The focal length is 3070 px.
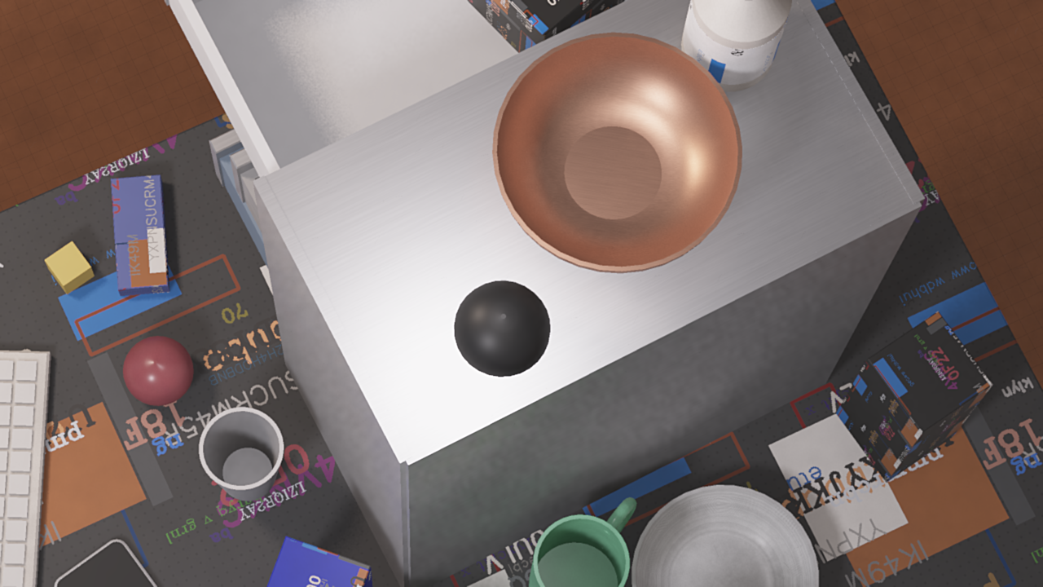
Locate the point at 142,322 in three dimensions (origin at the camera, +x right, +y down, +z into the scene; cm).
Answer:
(-31.5, 2.4, 254.6)

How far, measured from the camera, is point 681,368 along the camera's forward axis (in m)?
2.166

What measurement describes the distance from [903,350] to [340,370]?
49.8 centimetres

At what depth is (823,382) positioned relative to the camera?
2540 mm

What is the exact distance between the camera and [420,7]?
2.188 meters

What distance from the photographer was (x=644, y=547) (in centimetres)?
248.0

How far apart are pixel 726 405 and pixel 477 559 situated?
250mm

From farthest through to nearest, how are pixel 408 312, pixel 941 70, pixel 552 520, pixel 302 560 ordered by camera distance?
pixel 941 70 → pixel 552 520 → pixel 302 560 → pixel 408 312

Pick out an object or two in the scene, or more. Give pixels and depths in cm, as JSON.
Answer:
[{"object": "ball", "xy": [502, 328], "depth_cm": 196.3}, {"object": "bowl", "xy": [617, 152], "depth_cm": 205.8}]

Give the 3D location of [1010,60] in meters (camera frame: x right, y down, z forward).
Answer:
(0.539, -0.256, 3.379)

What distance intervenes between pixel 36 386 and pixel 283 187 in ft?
1.786

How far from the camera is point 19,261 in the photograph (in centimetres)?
255.7

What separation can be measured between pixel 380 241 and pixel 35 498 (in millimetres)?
577

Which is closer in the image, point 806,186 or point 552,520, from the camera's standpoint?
point 806,186

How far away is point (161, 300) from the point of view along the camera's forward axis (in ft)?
8.372

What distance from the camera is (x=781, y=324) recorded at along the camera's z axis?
220.4cm

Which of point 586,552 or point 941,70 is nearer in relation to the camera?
point 586,552

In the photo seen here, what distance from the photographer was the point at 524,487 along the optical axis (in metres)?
2.292
